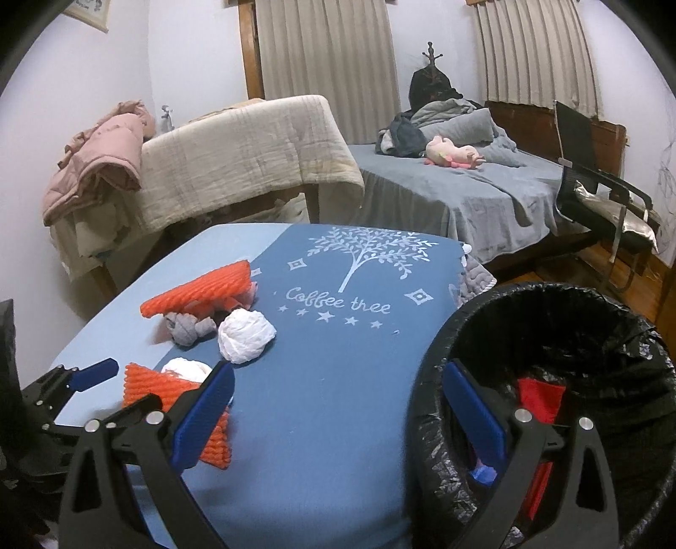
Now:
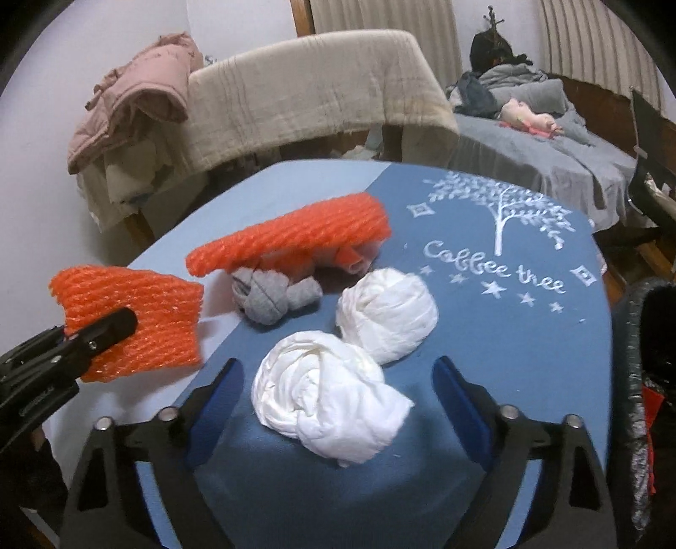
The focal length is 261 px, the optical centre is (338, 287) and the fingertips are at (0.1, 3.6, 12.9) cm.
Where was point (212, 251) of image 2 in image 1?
[153, 303]
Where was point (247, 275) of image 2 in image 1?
[173, 316]
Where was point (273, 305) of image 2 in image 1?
[187, 333]
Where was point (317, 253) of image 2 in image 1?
[214, 302]
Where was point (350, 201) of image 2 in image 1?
[229, 269]
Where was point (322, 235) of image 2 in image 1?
[208, 292]
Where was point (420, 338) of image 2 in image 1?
[259, 346]
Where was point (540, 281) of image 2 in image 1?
[368, 307]
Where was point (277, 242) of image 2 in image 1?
[186, 297]
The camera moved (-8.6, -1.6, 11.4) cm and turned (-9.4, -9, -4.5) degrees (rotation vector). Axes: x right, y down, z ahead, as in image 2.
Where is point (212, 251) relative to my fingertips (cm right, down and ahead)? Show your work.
Same point in image 1: (153, 303)
Lens distortion: too large to triangulate
Depth by eye ~ 15.8 cm
Right of the camera ~ -8.4 cm
Down from the camera ~ -2.5 cm
From the fingertips = (right, down, depth) - fingertips = (-8.4, -2.5, 15.8) - (0.1, 3.6, 12.9) = (-8.5, -6.1, 2.9) cm
Between the fingers? no
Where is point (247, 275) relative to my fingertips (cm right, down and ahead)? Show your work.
Same point in image 1: (173, 316)
Lens distortion: too large to triangulate
Depth by eye ~ 16.2 cm
Right of the camera ~ -5.9 cm
Down from the camera ~ -0.8 cm
From the fingertips = (right, down, depth) - fingertips = (-5.9, -0.8, 16.2) - (0.1, 3.6, 12.9) = (-6.0, -4.4, 3.3) cm
Between the fingers? no
